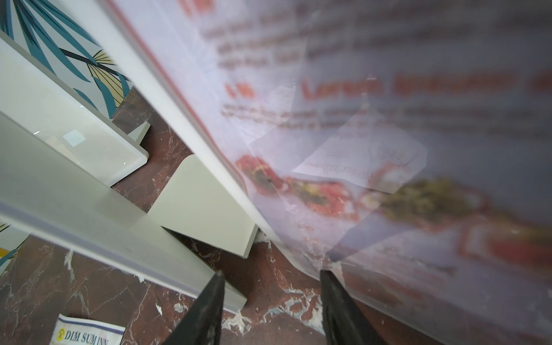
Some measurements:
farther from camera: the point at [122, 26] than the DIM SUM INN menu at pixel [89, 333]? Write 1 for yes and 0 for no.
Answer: 0
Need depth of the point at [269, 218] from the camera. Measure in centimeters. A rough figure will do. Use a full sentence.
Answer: In this image, the depth of the point at [269, 218] is roughly 8 centimeters.
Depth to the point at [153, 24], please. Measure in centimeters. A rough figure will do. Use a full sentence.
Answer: From the viewpoint of this photo, the point at [153, 24] is 3 centimeters away.
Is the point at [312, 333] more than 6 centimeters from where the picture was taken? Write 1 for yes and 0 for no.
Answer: 1
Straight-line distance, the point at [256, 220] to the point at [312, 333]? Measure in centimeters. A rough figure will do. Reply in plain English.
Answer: Straight-line distance, the point at [256, 220] to the point at [312, 333]: 11 centimeters.
